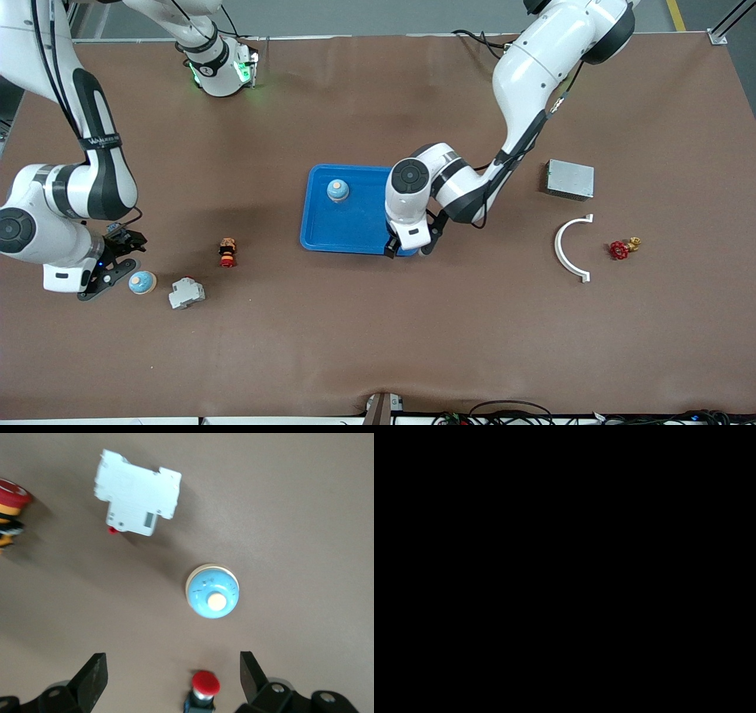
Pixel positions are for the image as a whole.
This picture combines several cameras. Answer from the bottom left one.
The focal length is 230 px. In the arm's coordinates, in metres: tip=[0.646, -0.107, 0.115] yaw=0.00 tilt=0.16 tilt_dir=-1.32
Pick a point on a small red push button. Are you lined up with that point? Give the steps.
Small red push button: pixel (204, 686)
Where the gripper would land: (174, 595)
Error right in the image ~ 0.036 m
Error up in the image ~ -0.119 m
Image right, in the arm's axes = (cos(yaw), sin(yaw)) = (cos(0.00), sin(0.00)) = (1.000, 0.000)
Image up, in the arm's axes = (-sin(yaw), cos(yaw)) = (0.000, 1.000)
Move = error right * image right + error up * image up = 0.036 * (1.000, 0.000) + (-0.119) * (0.000, 1.000) = (0.036, -0.119) m
New position = tip + move = (0.646, -0.107) + (0.036, -0.119) = (0.682, -0.226) m
Length of the move = sqrt(0.036**2 + (-0.119)**2) = 0.124 m
Lined up (within 0.02 m)? 0.124 >= 0.02, so no
